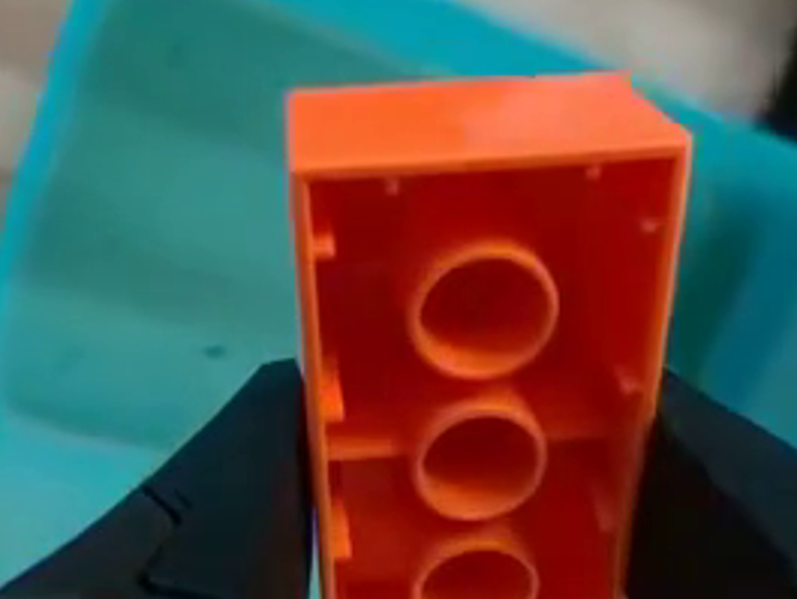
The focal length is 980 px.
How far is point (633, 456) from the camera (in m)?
0.086
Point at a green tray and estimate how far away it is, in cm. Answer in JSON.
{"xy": [133, 323], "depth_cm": 22.7}
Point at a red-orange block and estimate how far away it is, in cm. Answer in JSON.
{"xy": [485, 386], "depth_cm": 9.2}
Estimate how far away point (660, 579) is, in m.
0.080
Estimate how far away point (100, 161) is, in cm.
21.5
